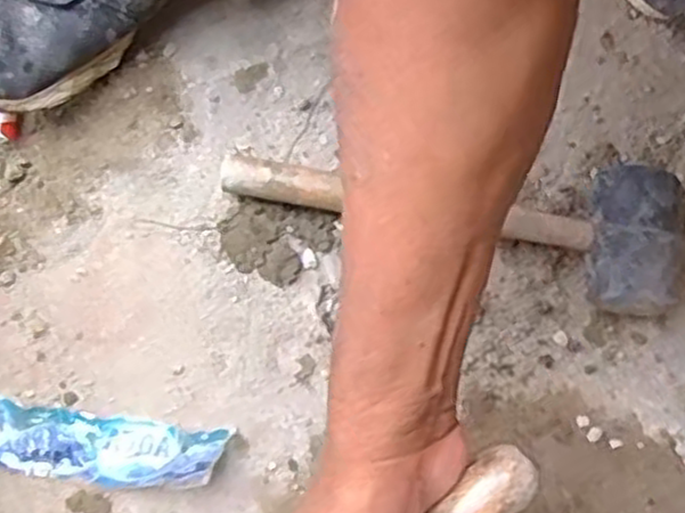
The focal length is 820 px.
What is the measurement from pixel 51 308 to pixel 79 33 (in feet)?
0.572

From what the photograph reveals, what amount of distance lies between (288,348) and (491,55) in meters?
0.269

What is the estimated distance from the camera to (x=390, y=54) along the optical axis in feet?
1.070

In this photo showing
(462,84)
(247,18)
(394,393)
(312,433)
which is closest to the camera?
(462,84)

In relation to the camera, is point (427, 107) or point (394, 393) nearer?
point (427, 107)

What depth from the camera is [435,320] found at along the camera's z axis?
0.367m

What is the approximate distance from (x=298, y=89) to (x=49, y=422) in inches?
10.69

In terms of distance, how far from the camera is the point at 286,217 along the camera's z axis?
0.548 metres

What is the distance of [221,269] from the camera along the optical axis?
0.542m

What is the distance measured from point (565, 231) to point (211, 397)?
0.249 m

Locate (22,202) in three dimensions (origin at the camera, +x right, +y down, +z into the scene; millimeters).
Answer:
(-209, -35, 532)

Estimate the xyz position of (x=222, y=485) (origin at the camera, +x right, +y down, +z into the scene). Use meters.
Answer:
(-0.074, 0.140, 0.513)

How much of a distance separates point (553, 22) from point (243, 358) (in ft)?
0.970

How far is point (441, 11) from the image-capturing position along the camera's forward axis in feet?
1.039

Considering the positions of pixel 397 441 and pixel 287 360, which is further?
pixel 287 360

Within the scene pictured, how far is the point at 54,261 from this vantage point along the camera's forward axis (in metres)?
0.531

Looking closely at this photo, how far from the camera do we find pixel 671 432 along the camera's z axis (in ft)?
1.769

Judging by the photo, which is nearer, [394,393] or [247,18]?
[394,393]

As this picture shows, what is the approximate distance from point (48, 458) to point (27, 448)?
0.046 feet

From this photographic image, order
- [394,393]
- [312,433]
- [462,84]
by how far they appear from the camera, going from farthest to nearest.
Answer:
1. [312,433]
2. [394,393]
3. [462,84]

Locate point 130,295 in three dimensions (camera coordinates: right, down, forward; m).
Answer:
(-0.137, 0.025, 0.533)

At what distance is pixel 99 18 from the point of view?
0.504 metres

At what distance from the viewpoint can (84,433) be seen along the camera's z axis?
50.7 cm
